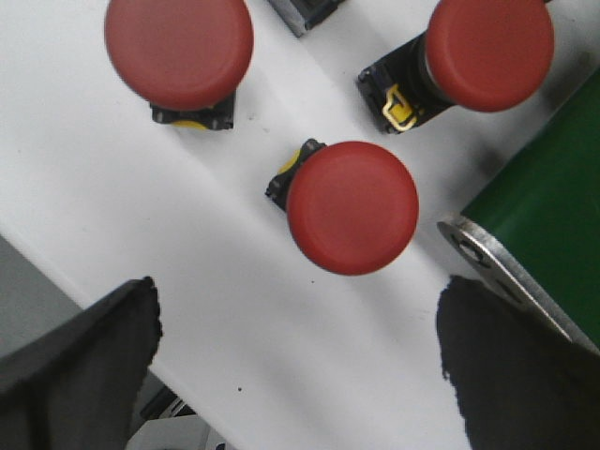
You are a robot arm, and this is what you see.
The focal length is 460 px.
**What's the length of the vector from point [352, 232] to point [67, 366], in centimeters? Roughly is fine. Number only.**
8

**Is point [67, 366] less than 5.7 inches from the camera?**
Yes.

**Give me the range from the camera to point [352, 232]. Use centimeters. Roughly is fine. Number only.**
13

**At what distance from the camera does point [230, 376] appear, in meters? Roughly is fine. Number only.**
0.20

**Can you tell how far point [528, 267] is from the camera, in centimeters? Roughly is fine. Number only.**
14

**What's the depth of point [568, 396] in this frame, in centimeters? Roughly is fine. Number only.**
7

